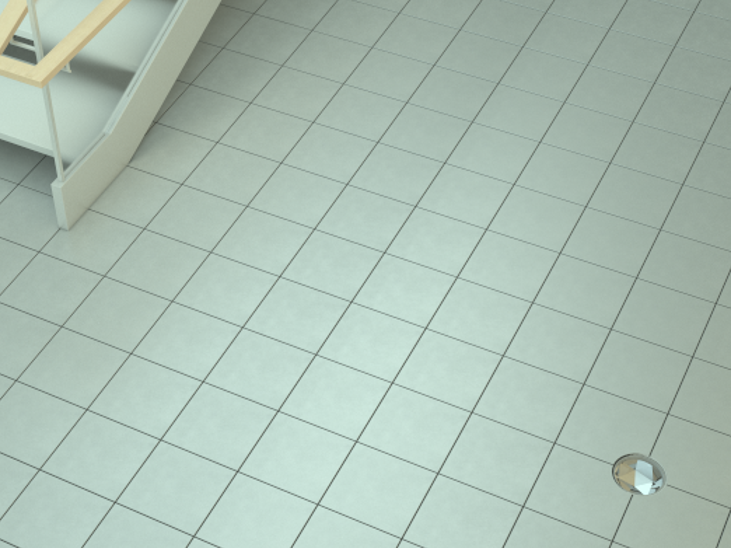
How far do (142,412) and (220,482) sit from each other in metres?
0.45

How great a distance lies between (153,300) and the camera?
15.9 feet

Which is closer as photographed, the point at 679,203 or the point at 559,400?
the point at 559,400

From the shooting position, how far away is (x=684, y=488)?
14.1 feet

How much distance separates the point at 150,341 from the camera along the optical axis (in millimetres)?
4684

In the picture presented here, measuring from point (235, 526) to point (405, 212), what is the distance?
178cm

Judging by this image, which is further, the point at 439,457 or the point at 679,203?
the point at 679,203

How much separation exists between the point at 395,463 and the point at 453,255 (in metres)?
1.13

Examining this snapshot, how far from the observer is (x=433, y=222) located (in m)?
5.28

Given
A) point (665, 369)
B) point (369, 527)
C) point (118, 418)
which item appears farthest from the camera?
point (665, 369)

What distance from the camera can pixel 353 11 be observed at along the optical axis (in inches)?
252

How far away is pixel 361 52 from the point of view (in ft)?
20.2

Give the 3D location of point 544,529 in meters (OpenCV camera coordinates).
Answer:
(0.62, 0.88, 4.13)

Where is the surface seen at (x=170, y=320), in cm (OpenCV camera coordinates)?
(-78, 18, 477)

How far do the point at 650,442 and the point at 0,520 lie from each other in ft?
7.76

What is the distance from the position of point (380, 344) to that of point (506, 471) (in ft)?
2.49

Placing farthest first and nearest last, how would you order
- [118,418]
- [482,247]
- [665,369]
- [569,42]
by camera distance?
1. [569,42]
2. [482,247]
3. [665,369]
4. [118,418]

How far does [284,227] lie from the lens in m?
5.21

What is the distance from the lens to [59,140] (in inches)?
193

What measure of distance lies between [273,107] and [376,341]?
1541 millimetres

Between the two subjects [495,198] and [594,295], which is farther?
[495,198]

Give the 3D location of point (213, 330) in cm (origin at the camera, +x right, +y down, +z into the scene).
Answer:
(-60, 22, 475)

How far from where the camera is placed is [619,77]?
20.0 feet
